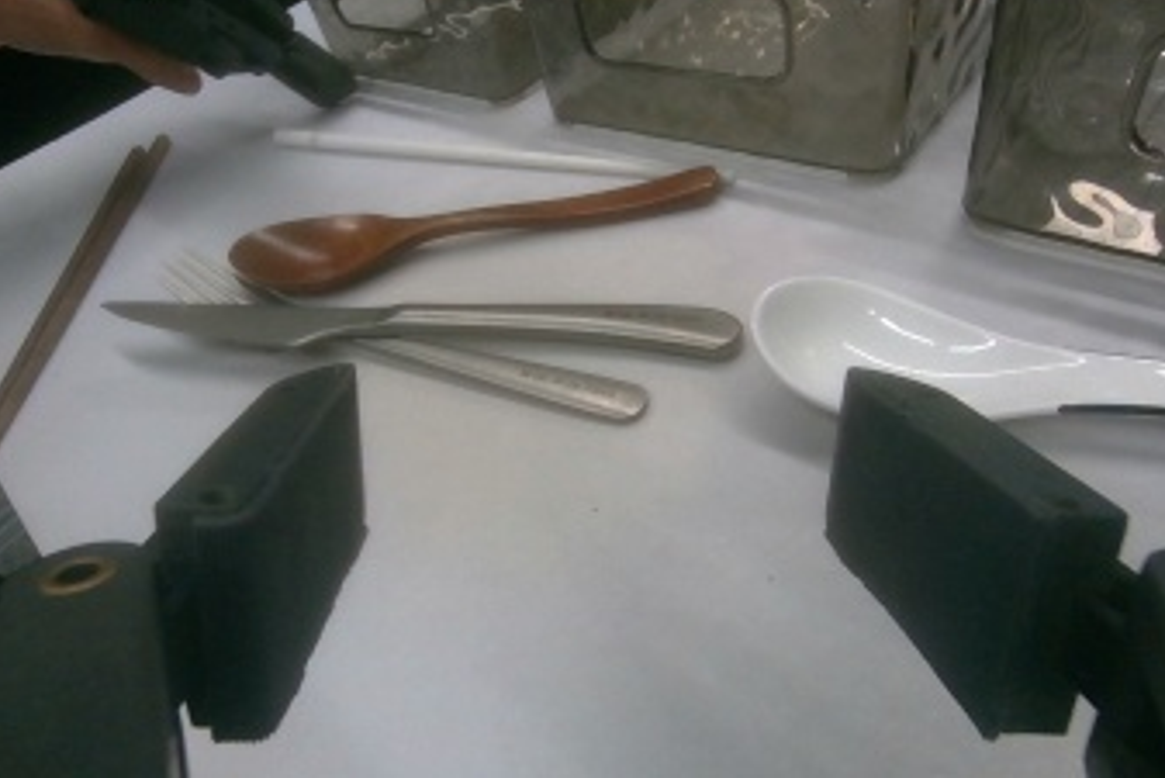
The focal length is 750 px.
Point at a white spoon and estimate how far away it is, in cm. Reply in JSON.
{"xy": [831, 323], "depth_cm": 19.1}
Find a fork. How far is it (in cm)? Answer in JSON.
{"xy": [606, 399], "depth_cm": 20.7}
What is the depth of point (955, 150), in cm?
24.5
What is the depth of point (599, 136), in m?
0.311
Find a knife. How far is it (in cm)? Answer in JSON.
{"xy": [679, 330], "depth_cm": 21.6}
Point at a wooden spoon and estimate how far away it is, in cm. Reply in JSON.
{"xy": [305, 254], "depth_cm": 27.4}
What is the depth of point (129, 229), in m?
0.364
